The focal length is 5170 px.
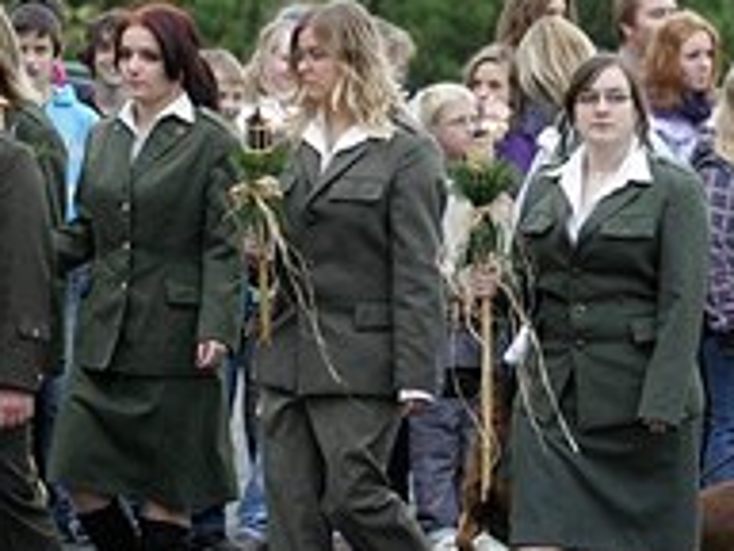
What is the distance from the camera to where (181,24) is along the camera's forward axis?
16261 millimetres

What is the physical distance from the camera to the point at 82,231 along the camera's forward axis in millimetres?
16392

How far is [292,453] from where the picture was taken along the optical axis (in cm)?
1590

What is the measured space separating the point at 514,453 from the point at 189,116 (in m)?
1.52

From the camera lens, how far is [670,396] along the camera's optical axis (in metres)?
15.3

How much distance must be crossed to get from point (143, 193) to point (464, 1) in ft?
67.4

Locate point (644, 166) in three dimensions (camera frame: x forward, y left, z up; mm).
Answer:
(15492, -830, 327)

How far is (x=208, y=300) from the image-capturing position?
1594 cm

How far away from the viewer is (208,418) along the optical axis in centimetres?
1611

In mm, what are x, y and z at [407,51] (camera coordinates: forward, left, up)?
(21837, -170, 946)

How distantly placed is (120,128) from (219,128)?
1.20ft

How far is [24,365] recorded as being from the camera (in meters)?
15.6

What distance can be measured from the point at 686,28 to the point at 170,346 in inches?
166

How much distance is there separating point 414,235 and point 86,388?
118 cm

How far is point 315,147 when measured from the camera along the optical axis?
16.1 metres

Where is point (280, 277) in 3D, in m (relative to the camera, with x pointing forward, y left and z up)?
(15.93, 0.27, -0.01)

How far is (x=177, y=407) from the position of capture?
52.8 feet

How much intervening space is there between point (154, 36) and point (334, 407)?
132 centimetres
